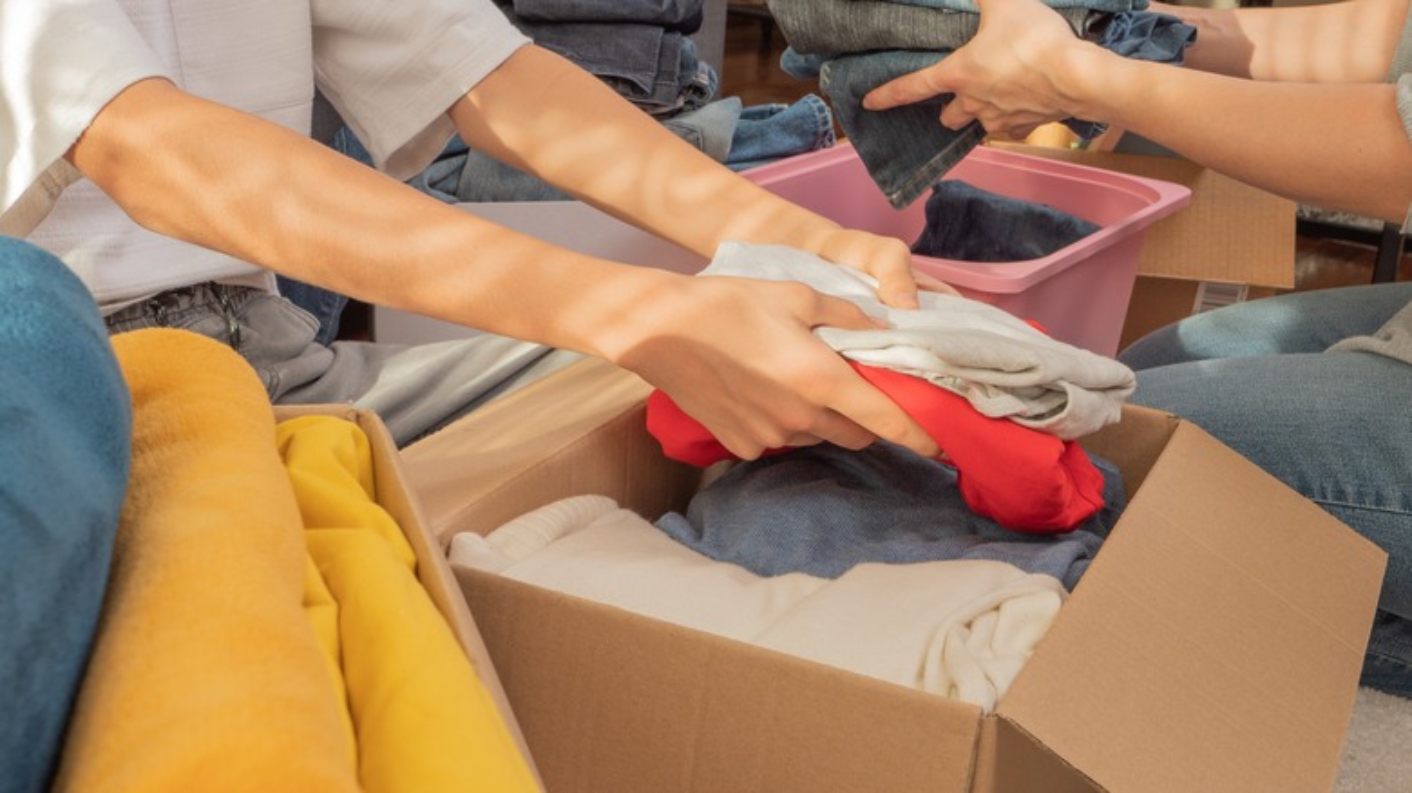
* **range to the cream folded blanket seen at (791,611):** 98 cm
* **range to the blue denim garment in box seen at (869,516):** 110 cm
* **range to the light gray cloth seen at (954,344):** 102 cm
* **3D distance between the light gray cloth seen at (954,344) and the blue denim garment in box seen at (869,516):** 13 cm
